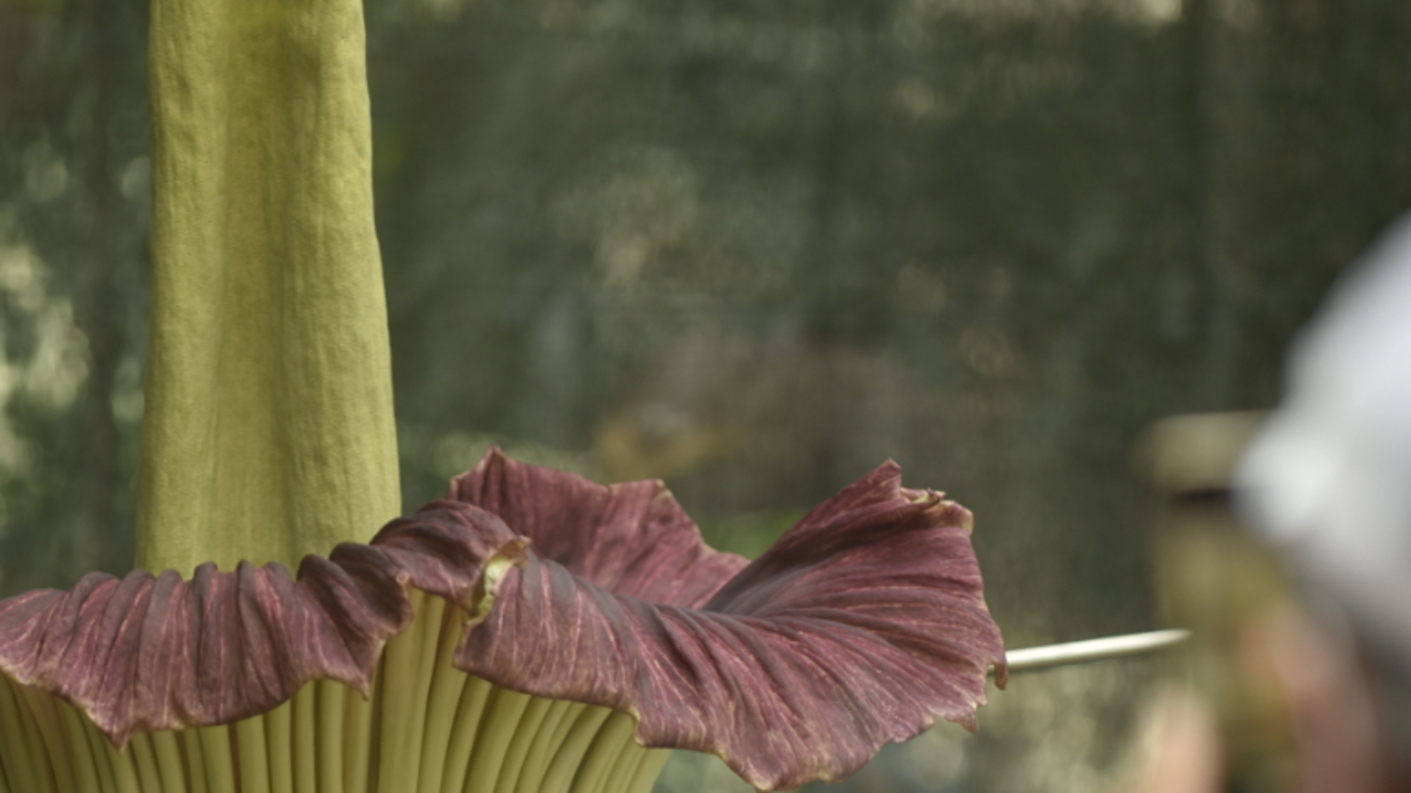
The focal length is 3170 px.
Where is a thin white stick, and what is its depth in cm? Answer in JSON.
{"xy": [1092, 649], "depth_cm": 177.9}
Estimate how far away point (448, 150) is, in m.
2.32
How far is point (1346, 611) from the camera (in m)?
0.89
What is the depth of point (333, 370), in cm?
160.3
